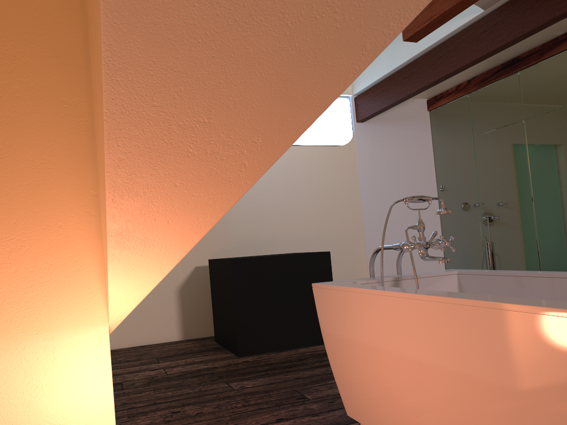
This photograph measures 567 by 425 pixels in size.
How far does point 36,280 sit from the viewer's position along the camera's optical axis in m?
1.64

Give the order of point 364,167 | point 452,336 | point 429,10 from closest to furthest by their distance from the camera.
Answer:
point 452,336 → point 429,10 → point 364,167

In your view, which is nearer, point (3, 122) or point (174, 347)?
point (3, 122)

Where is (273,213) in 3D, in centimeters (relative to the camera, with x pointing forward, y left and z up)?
(518, 11, 19)

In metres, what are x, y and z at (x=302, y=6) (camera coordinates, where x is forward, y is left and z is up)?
(0.83, -0.03, 0.38)

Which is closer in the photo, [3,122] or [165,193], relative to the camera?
[165,193]

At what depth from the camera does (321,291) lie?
2.17m

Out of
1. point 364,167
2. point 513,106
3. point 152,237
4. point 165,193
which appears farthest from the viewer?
point 364,167

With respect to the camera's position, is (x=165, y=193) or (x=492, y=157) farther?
(x=492, y=157)

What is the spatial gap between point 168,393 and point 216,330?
1500mm

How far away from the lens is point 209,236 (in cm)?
491

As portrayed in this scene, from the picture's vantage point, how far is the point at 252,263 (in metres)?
3.89

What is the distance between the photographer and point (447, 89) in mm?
5720

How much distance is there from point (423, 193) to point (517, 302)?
4.87 m

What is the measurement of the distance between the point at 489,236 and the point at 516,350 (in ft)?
14.3

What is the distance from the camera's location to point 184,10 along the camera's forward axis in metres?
0.78

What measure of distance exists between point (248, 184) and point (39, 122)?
926 mm

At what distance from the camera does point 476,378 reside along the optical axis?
1322mm

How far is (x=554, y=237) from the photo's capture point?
14.7ft

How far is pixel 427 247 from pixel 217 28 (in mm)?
1542

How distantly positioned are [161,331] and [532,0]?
408cm

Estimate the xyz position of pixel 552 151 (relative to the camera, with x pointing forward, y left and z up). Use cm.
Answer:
(445, -244, 73)

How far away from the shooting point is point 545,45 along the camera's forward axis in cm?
447
